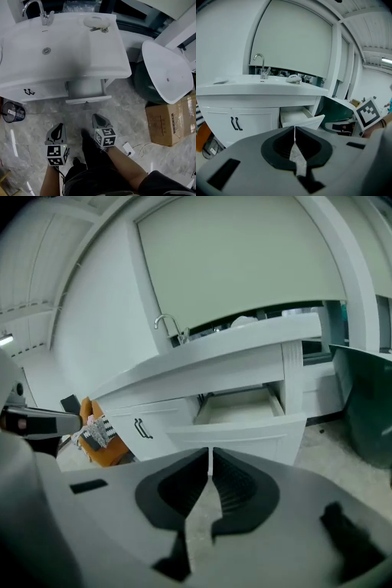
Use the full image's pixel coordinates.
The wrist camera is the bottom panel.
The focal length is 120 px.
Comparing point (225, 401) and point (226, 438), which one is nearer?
point (226, 438)

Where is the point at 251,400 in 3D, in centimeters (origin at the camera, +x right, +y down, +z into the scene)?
(20.8, 3.1, 40.3)

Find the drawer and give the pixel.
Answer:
[243, 419]

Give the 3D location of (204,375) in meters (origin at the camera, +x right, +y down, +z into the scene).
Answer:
(0.023, -0.045, 0.309)

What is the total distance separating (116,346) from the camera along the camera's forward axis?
1025 mm

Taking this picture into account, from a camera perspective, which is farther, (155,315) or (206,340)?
(155,315)

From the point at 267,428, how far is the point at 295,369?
16.8cm

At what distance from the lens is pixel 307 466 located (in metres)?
0.44

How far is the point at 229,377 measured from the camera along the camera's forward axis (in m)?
0.29

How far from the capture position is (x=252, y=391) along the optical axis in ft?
1.29

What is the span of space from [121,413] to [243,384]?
1.970 feet

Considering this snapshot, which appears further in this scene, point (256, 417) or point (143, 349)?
point (143, 349)

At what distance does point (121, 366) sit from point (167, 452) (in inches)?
39.18

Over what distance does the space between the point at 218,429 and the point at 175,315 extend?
1.03 meters

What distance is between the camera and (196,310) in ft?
2.69

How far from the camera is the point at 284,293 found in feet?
1.74

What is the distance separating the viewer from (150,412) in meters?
0.47

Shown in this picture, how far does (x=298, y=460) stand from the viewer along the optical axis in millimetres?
515
